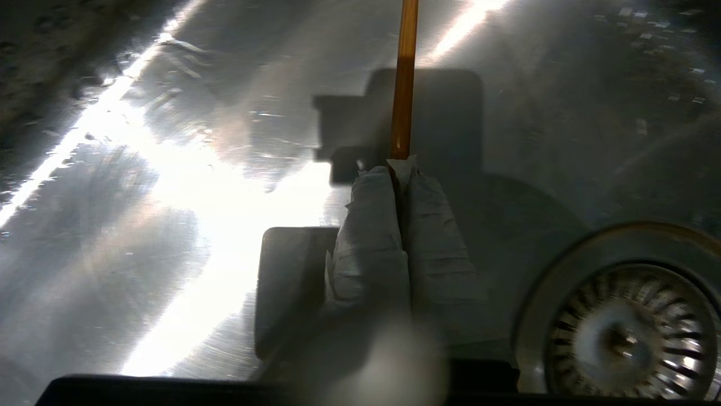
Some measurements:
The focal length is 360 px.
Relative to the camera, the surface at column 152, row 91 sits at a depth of 0.137 metres.
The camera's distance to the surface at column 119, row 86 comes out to 0.140 metres.
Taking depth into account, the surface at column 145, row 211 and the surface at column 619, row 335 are 0.206 metres apart.
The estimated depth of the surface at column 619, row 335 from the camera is 0.155 metres.
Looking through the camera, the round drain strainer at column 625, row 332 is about 0.156 metres away.
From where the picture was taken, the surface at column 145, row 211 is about 0.146 metres away.
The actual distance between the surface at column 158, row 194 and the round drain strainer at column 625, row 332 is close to 0.205 metres.
